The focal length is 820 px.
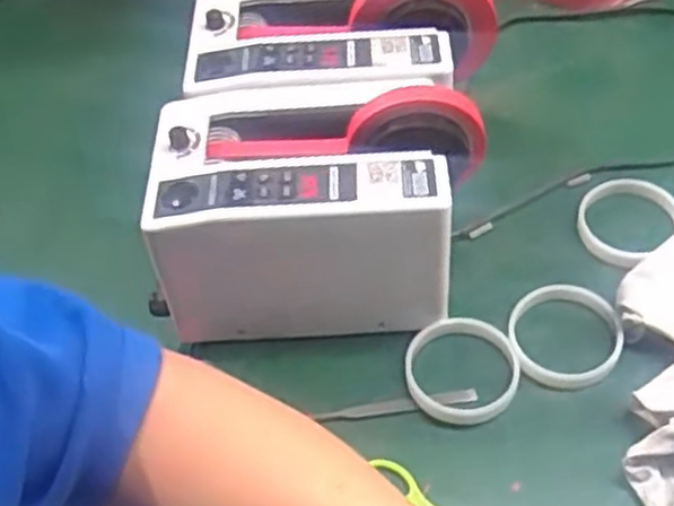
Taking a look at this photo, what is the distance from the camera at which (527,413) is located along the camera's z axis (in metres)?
0.591

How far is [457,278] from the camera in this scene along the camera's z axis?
0.669 metres

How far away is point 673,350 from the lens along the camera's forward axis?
58.5 cm

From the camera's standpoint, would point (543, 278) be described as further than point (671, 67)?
No

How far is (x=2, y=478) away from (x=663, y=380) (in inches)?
17.73

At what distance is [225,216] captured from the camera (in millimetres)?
542

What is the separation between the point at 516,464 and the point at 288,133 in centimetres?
28.7

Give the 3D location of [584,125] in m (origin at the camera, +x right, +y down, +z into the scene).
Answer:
(0.229, -0.118, 0.757)

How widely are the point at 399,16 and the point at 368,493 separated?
1.549 ft

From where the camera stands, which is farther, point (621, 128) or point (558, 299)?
point (621, 128)

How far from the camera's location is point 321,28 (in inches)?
26.32

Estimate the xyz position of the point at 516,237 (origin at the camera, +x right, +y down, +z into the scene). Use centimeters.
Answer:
(15.2, -1.3, 69.0)

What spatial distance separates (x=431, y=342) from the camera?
63.2cm

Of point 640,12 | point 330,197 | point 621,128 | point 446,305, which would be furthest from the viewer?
point 640,12

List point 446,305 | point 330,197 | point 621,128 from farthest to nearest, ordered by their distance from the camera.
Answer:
point 621,128, point 446,305, point 330,197

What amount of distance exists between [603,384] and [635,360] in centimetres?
2.9

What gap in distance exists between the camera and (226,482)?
11.17 inches

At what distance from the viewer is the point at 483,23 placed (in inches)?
26.88

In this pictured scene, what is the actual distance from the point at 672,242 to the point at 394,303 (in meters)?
0.229

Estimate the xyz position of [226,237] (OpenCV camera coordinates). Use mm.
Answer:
(-83, -12, 620)

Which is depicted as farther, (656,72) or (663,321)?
(656,72)

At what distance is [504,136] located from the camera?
0.746 m

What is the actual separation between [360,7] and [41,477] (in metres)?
0.471
